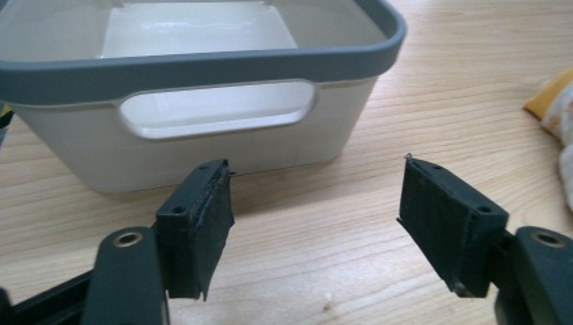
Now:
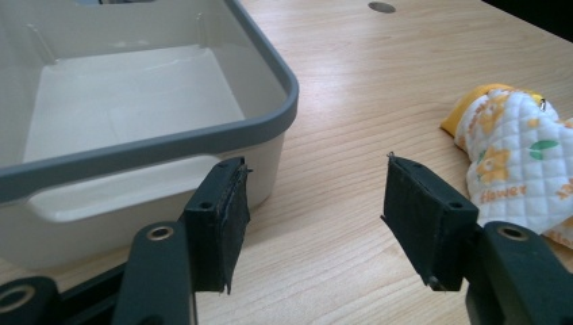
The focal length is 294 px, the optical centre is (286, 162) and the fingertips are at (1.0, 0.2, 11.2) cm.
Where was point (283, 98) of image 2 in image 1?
[380, 37]
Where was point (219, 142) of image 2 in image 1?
[316, 69]
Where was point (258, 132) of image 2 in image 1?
[362, 63]
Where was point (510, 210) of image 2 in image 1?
out of view
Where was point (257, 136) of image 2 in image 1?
[360, 68]
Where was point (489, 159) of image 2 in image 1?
out of view
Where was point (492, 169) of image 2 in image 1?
out of view
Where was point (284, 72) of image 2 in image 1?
[385, 9]
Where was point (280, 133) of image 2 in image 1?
[378, 74]
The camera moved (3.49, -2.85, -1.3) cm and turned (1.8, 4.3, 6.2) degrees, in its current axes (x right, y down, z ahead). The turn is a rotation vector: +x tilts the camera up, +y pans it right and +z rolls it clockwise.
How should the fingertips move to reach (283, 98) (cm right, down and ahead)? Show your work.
In image 1: (380, 37)
Lens distortion: small
Corrected for the turn = (380, 37) rotated by (-1.8, -4.3, -6.2) degrees = (342, 42)
Parallax in x = 342 - 283 = 59 px
Pixels from centre = 342 - 286 = 56 px
Depth = (focal length · move right - pixels from centre · move ahead) / parallax = (294 · 3.49 - 56 · (-1.3)) / 59 = (1026.06 - (-72.8)) / 59 = 1098.86 / 59 = 18.6 cm
Right of the camera = (x - centre x) · depth / focal length = (283 - 286) · 18.6 / 294 = -0.2 cm
Down from the camera = (y - centre y) · depth / focal length = (98 - 162) · 18.6 / 294 = -4.0 cm
Offset = (right, down, depth) - fingertips = (-0.2, -4.0, 18.6) - (1.0, 0.2, 11.2) = (-1.2, -4.2, 7.4) cm
Would the fingertips close on that exact spot? no
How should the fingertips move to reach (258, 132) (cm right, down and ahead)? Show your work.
In image 1: (362, 63)
Lens distortion: small
Corrected for the turn = (362, 63) rotated by (-1.8, -4.3, -6.2) degrees = (328, 68)
Parallax in x = 328 - 258 = 70 px
Pixels from centre = 328 - 286 = 42 px
Depth = (focal length · move right - pixels from centre · move ahead) / parallax = (294 · 3.49 - 42 · (-1.3)) / 70 = (1026.06 - (-54.6)) / 70 = 1080.66 / 70 = 15.4 cm
Right of the camera = (x - centre x) · depth / focal length = (258 - 286) · 15.4 / 294 = -1.5 cm
Down from the camera = (y - centre y) · depth / focal length = (132 - 162) · 15.4 / 294 = -1.6 cm
Offset = (right, down, depth) - fingertips = (-1.5, -1.6, 15.4) - (1.0, 0.2, 11.2) = (-2.5, -1.8, 4.2) cm
Would the fingertips close on that exact spot? no
